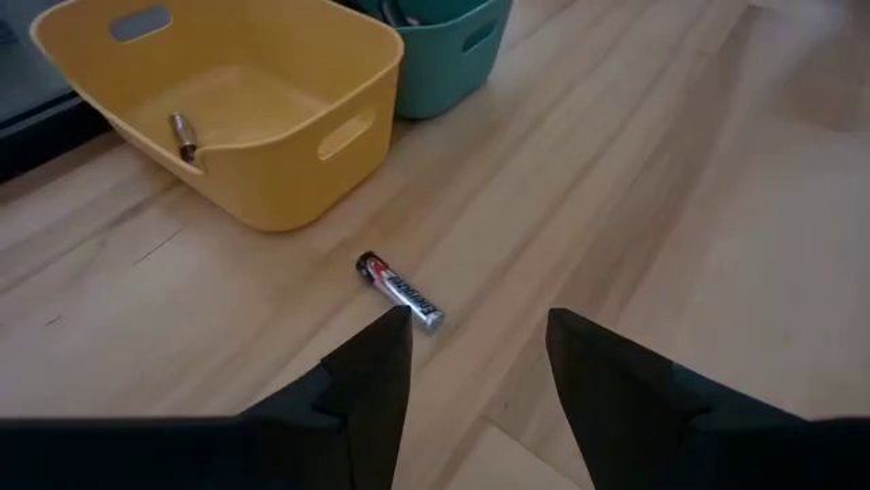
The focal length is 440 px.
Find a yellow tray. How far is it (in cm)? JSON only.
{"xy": [233, 110], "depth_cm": 24.9}
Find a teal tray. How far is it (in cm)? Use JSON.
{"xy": [442, 55], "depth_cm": 21.7}
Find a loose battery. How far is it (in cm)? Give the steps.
Position in the image: (398, 289)
Endpoints: (359, 257), (439, 324)
Size in pixels = √((439 − 359)² + (324 − 257)²) = 104 px
Actual size ≈ 4.5 cm
Depth = focal length × actual size ÷ size in pixels = 440 × 4.5 ÷ 104 = 19.0 cm
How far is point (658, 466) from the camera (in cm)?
6.3
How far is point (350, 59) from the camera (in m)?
0.217
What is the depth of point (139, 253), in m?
0.194
